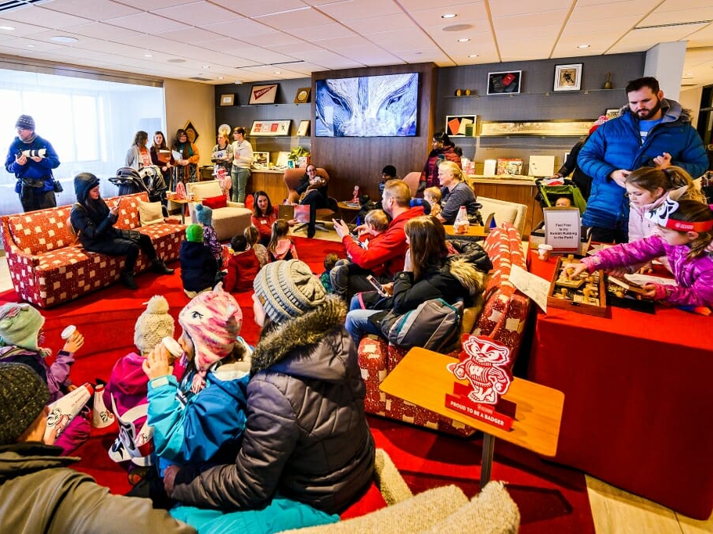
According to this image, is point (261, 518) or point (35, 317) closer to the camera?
point (261, 518)

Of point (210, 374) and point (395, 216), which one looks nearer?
point (210, 374)

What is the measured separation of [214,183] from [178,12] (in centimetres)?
324

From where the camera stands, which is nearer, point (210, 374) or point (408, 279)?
point (210, 374)

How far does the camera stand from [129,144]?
869 cm

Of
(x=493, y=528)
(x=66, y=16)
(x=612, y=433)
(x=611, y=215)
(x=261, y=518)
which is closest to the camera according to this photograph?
(x=493, y=528)

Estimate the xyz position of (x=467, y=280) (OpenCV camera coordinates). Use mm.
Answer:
(565, 68, 2347)

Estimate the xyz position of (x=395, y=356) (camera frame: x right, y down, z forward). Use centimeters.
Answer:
(21, 48, 242)

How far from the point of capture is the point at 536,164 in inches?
285

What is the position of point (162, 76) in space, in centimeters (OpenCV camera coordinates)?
(-374, -367, 865)

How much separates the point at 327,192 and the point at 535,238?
5.58m

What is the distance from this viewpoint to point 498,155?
762 cm

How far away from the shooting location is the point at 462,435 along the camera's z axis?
2435 mm

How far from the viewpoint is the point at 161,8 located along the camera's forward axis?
13.1 ft

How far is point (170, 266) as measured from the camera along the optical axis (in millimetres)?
5504

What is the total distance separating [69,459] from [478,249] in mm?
2211

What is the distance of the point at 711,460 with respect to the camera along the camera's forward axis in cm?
182

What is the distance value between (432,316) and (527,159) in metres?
6.06

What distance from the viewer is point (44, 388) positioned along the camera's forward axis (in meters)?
1.13

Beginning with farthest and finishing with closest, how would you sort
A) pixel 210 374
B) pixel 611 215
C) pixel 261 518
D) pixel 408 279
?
pixel 611 215, pixel 408 279, pixel 210 374, pixel 261 518

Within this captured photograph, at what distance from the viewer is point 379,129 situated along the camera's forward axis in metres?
8.01

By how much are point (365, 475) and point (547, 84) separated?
7.21 m

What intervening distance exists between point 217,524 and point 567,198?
4.00 meters
